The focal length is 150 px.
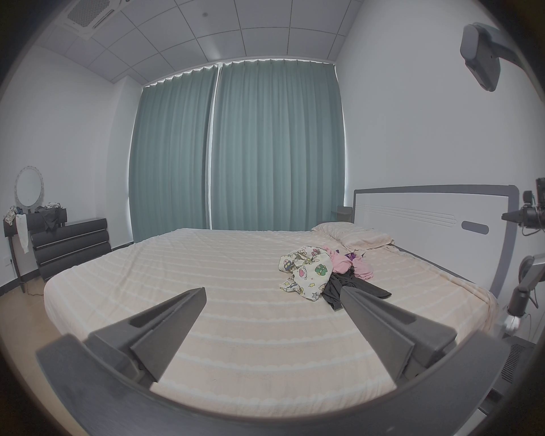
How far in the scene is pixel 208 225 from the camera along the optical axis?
1883 mm

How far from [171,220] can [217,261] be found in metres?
1.644

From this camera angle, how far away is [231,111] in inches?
66.27

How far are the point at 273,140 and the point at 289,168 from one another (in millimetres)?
415

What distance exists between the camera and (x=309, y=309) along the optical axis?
0.417 meters

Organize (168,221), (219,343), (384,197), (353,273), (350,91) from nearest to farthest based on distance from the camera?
(219,343) < (353,273) < (384,197) < (350,91) < (168,221)

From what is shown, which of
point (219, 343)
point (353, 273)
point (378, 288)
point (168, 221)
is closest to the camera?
point (219, 343)

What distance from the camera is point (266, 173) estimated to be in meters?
1.806

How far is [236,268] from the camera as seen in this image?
0.700 m

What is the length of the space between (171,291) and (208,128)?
6.574ft

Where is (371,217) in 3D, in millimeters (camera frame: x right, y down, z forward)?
(908, -6, 1189)

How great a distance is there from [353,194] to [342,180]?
0.302m

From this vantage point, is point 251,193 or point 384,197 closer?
point 384,197

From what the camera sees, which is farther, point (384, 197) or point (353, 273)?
point (384, 197)

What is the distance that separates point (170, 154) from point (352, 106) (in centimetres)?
252.1

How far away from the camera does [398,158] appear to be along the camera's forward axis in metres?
0.842

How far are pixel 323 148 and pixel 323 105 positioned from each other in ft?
2.145

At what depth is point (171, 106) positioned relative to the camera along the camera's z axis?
1.658 m

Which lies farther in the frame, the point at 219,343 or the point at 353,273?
the point at 353,273

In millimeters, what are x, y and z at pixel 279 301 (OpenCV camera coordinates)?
(26, 286, 463)

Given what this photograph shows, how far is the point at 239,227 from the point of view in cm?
191.1

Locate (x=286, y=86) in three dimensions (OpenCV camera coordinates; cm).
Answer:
(20.1, -183.3, 162.4)

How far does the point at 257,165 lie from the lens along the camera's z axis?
1792 millimetres
